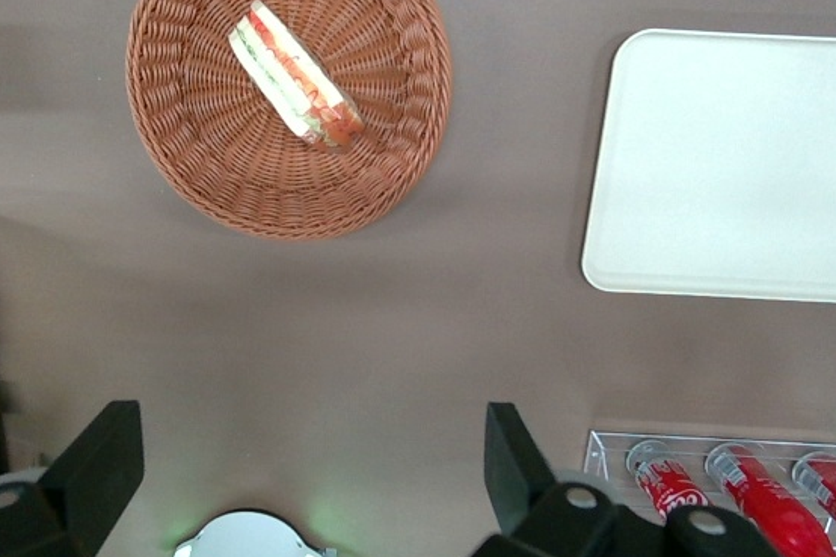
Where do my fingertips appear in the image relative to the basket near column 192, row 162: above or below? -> Below
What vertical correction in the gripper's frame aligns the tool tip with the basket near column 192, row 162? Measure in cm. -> 4.4 cm up
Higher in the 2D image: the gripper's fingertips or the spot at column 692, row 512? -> The gripper's fingertips
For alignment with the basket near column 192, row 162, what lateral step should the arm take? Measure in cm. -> 15.0 cm to the left
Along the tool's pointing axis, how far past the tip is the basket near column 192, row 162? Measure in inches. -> About 16.5 in
